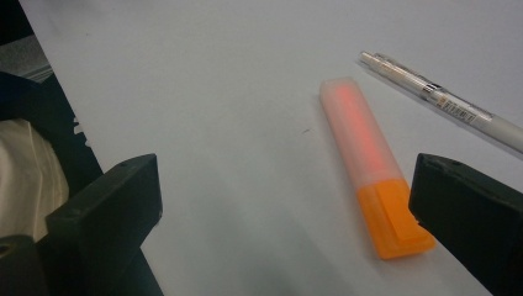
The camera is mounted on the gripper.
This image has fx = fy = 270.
In the real world, the longest dimension of the orange highlighter is about 11.3cm.
Seen from the camera, the pen lies at a depth of 18.0cm.
For the orange highlighter, the width is 2.8cm.
Measured point to point, the pen at pixel [444, 102] and the orange highlighter at pixel [370, 167] are 8.1cm apart.
